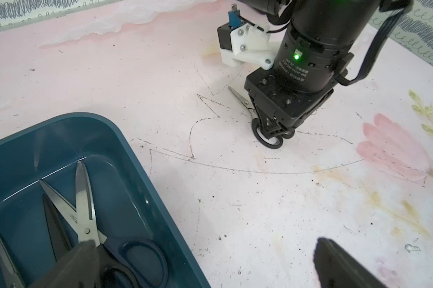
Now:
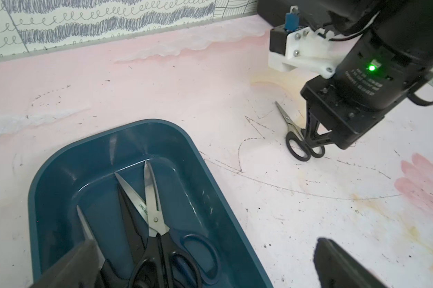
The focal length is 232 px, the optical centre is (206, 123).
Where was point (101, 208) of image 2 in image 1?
[24, 225]
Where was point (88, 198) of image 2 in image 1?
[7, 216]
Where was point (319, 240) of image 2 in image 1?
on the gripper
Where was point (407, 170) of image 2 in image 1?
[369, 133]
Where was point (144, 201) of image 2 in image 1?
[75, 211]
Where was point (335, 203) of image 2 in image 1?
[296, 179]
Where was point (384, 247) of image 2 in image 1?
[346, 219]
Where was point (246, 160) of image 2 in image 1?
[198, 144]
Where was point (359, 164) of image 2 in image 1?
[320, 132]
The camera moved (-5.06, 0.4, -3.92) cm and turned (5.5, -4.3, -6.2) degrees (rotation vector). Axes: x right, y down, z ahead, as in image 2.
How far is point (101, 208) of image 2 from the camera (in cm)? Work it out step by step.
Match in image 1: (24, 225)
Lens distortion: small, but non-square pixels can throw off triangulation
Depth ≈ 27.4 cm
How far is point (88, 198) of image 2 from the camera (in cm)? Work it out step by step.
Match in image 1: (7, 216)
Lens distortion: small, but non-square pixels can throw off triangulation
Depth ≈ 27.8 cm
